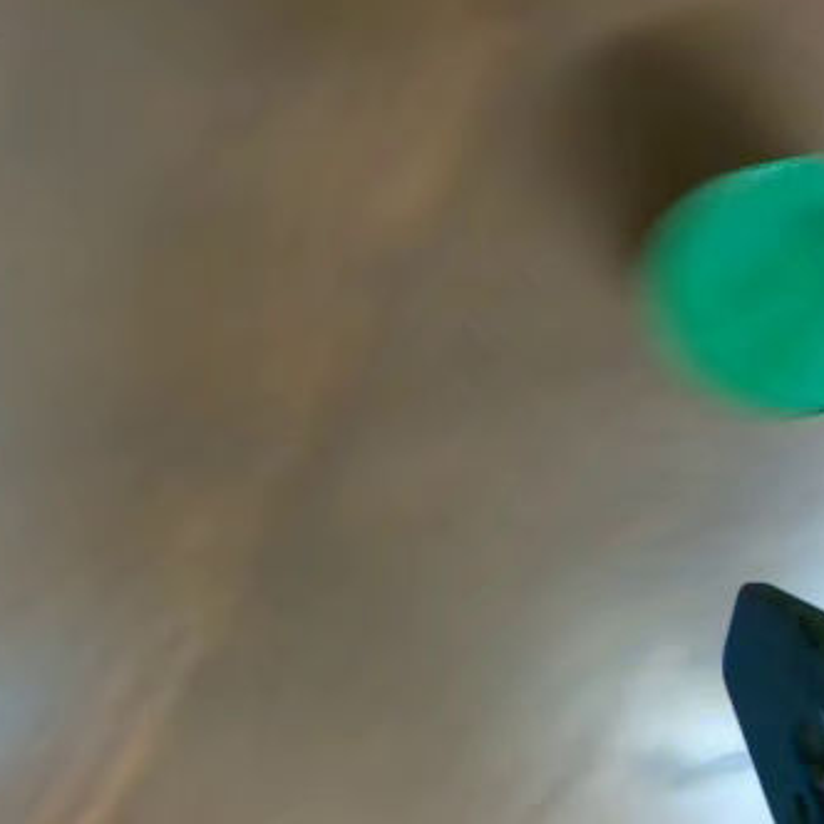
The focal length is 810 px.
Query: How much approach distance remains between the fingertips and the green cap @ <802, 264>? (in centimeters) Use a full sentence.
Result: The approach-axis offset between the TCP and the green cap @ <802, 264> is 11.8 cm.
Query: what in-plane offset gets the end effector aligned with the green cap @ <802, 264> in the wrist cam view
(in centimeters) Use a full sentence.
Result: The lateral and vertical move bringing the gripper in line with the green cap @ <802, 264> is 12.3 cm to the right and 1.5 cm up.
